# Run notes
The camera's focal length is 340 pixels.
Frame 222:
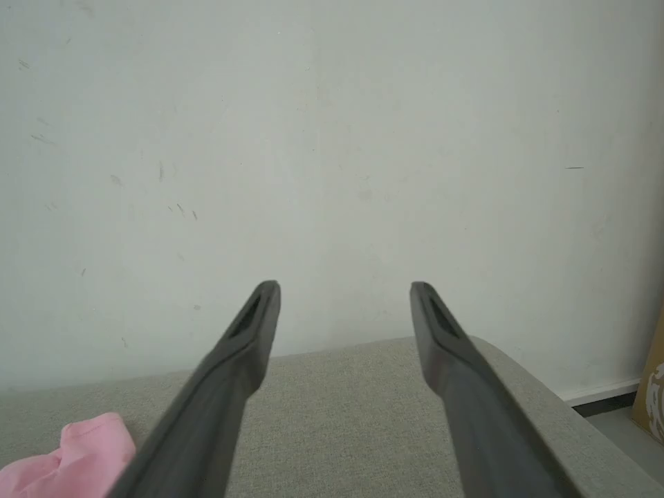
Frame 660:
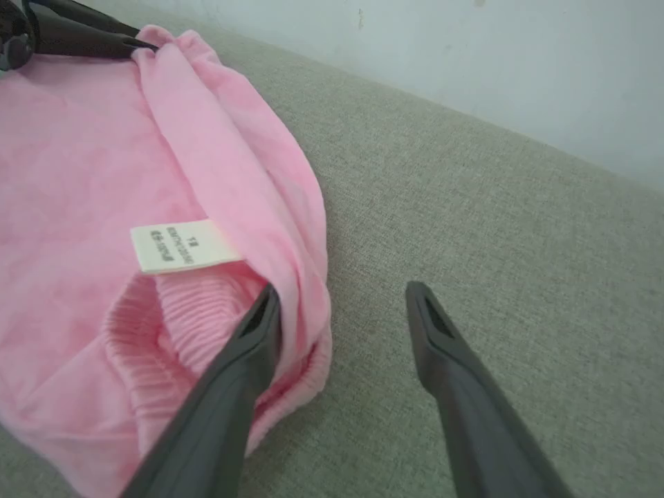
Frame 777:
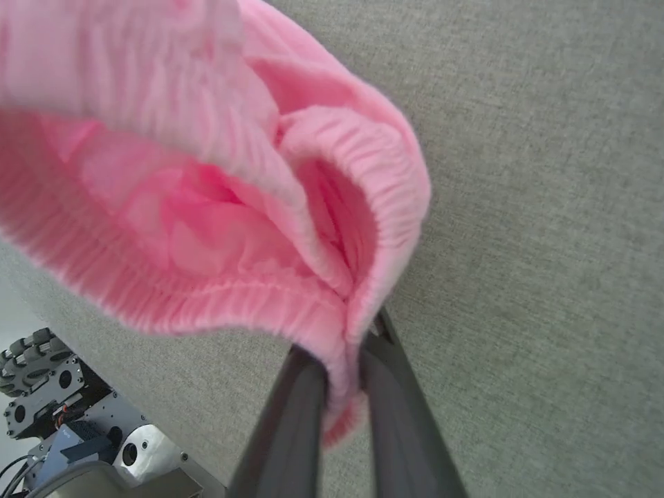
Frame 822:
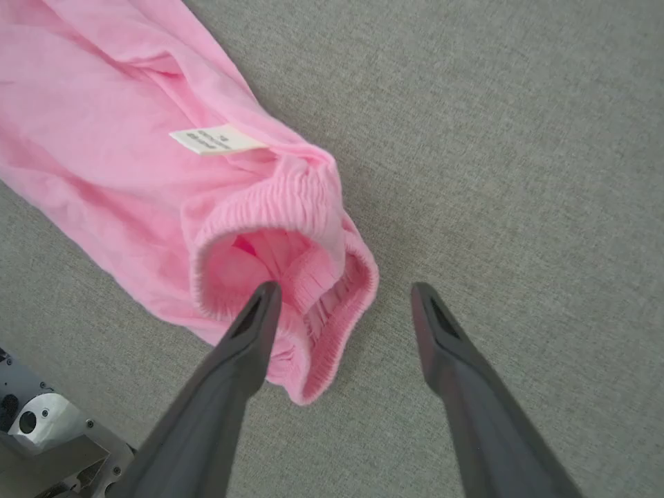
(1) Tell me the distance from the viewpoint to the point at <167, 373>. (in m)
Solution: That's 0.200 m.
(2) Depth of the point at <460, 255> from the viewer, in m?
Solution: Roughly 0.179 m.
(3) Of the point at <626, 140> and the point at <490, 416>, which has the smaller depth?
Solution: The point at <490, 416> sits closer.
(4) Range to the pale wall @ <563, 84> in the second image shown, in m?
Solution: About 0.302 m from the camera.
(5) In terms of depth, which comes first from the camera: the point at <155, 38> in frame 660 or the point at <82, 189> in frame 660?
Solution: The point at <82, 189> in frame 660, by the look of it.
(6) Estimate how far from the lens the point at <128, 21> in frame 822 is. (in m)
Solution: 0.180 m, roughly.
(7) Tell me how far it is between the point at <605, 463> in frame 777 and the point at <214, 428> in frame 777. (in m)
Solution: approx 0.173 m
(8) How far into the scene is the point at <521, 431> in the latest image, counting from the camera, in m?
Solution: Roughly 0.061 m.
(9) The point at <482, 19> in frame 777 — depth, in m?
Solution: About 0.149 m from the camera.
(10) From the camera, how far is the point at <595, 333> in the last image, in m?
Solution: 0.170 m.
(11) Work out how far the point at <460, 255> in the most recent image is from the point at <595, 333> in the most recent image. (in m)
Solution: Straight line: 0.081 m.
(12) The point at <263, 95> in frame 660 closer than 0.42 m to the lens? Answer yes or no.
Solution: Yes.
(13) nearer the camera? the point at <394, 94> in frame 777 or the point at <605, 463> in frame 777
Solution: Pretty sure it's the point at <605, 463> in frame 777.
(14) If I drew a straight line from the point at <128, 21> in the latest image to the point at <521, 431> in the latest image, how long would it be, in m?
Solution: That's roughly 0.241 m.
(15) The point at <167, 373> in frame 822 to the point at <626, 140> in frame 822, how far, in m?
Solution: It comes to 0.291 m.
